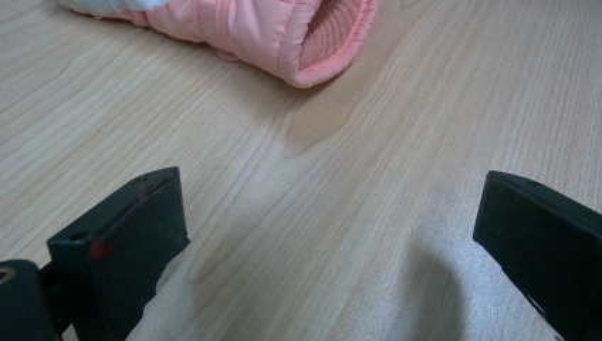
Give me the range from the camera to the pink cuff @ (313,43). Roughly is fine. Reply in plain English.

The distance between the lens and the pink cuff @ (313,43) is 15cm.

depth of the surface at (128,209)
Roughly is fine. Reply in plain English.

In camera coordinates, the surface at (128,209) has a depth of 7cm.

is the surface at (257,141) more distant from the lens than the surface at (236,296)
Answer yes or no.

yes

